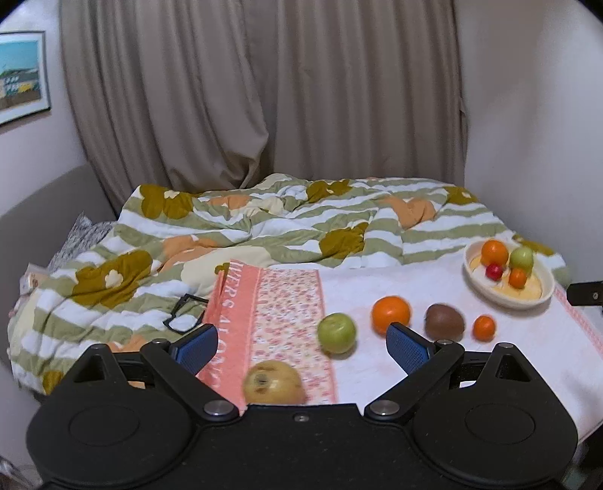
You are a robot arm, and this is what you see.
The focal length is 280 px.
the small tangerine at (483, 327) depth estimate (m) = 0.329
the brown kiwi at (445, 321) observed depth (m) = 0.341
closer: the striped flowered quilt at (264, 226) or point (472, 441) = point (472, 441)
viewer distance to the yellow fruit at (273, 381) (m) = 0.274
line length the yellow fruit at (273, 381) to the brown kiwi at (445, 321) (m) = 0.237
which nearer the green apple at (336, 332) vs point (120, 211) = green apple at (336, 332)
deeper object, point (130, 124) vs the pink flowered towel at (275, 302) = point (130, 124)
